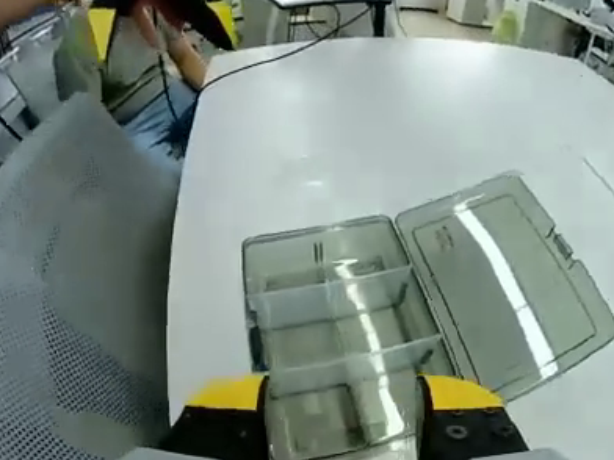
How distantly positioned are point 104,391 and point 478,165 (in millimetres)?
451

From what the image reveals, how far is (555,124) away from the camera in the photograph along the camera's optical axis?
1.440 ft

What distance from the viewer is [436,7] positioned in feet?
12.10

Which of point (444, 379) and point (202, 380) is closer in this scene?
point (444, 379)

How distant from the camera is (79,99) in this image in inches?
9.86

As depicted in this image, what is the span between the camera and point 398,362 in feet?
0.66

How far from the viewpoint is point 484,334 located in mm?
183

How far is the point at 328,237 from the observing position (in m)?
0.26

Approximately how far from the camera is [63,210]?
0.23 metres

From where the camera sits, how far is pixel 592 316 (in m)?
0.15

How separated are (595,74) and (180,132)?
146.4 centimetres

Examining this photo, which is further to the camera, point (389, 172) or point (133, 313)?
point (389, 172)

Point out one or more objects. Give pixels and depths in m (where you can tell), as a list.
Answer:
- clear plastic compartment box (339, 343)
- grey mesh chair (55, 304)
- white rounded counter (464, 116): 0.443 m

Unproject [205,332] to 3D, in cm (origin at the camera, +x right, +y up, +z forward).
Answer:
(-8.2, -8.2, 24.7)

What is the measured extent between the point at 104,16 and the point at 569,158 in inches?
22.60

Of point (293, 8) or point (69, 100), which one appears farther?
point (293, 8)

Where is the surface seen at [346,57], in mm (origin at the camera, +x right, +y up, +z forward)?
(78, 361, 616)

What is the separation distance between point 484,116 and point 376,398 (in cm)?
44.8
